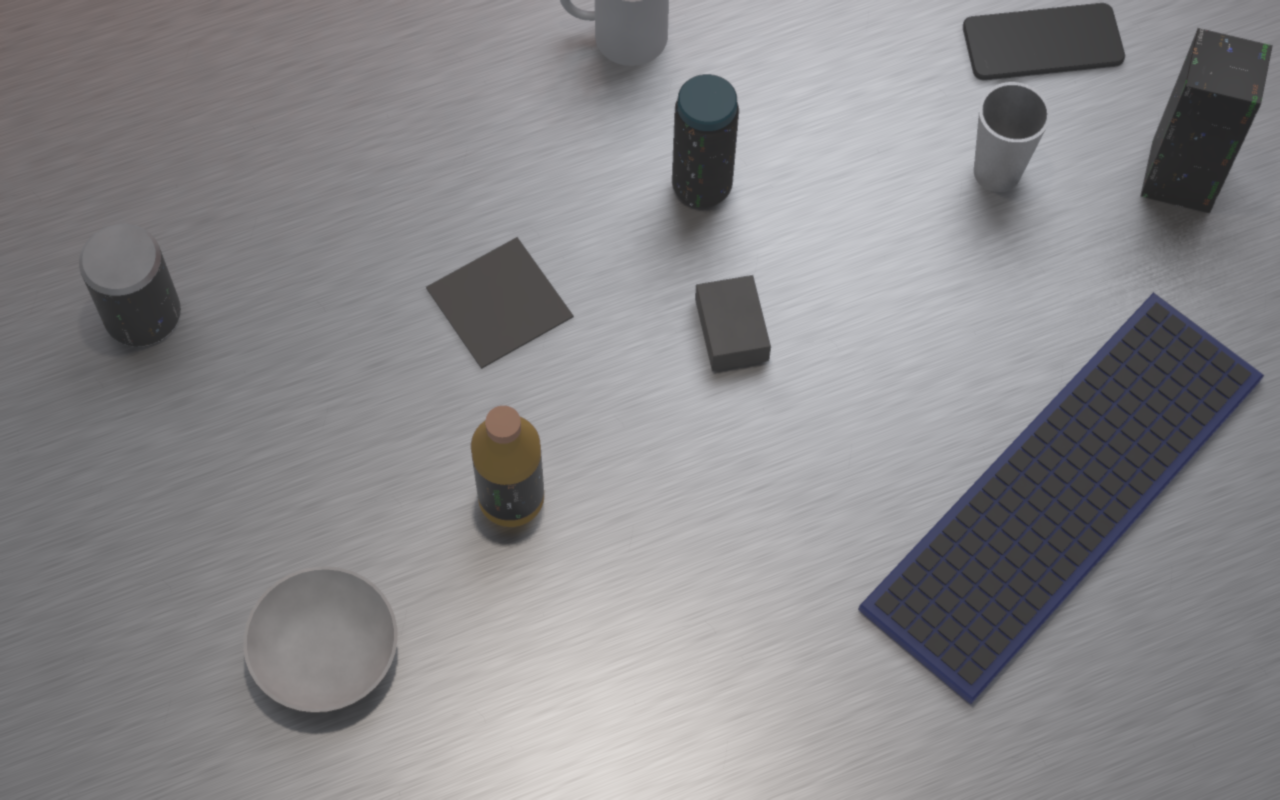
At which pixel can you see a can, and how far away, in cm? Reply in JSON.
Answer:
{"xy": [130, 284], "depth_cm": 199.2}

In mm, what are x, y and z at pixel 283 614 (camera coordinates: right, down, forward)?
(-316, 190, 1960)

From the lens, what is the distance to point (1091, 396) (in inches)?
80.90

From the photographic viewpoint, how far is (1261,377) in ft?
6.79

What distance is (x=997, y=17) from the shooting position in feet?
7.38

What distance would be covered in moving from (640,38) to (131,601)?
73.6cm

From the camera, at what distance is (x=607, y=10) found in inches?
85.07

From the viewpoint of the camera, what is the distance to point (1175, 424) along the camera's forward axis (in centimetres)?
204.3

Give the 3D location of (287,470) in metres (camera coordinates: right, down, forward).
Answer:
(-0.324, 0.065, 2.033)

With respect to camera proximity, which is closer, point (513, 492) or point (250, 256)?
point (513, 492)

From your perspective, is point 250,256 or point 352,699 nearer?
point 352,699

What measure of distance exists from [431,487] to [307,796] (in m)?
0.30

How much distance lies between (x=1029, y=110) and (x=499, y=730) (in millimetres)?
775

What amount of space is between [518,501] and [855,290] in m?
0.40

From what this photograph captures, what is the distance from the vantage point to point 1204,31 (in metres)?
2.02

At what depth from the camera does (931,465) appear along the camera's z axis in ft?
6.70

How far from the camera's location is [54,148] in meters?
2.18
